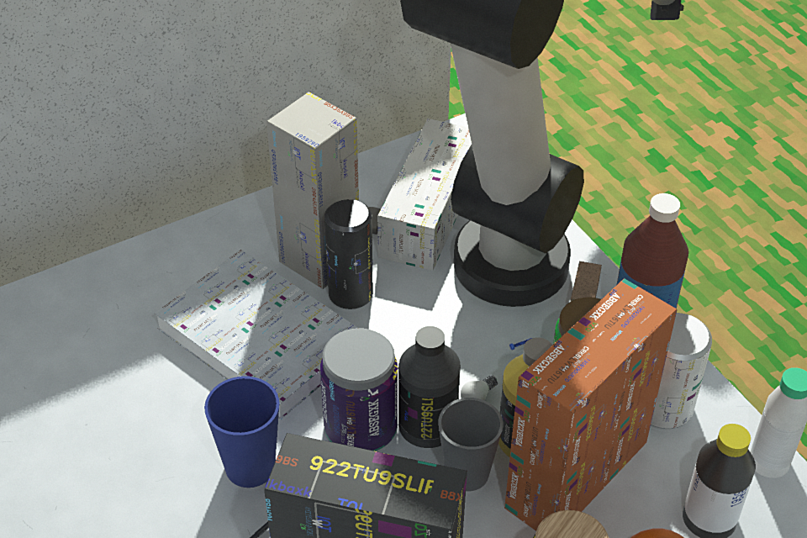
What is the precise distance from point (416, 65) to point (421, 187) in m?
0.27

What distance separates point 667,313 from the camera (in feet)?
4.07

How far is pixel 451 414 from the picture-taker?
52.35 inches

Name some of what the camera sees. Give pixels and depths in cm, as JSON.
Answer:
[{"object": "box", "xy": [588, 404], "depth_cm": 117.7}, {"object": "bottle", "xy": [426, 386], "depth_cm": 131.8}]

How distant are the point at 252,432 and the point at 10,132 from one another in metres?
0.50

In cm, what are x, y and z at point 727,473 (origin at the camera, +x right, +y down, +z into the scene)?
(30.9, 19.5, 123.9)

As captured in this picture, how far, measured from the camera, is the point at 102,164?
160.1cm

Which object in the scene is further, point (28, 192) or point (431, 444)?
point (28, 192)

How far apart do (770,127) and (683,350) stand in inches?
67.77

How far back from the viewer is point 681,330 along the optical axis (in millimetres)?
1346

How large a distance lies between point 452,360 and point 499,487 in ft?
0.48

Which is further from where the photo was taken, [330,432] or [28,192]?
[28,192]

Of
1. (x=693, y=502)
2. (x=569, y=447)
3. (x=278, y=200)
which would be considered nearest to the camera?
(x=569, y=447)

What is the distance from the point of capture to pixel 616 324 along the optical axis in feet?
4.03

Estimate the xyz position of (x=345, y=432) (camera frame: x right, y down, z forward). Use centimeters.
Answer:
(-6.0, 17.1, 135.5)

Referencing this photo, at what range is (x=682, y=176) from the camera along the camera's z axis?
279.6cm

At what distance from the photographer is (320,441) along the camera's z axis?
1133mm

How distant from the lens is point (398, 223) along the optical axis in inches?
60.43
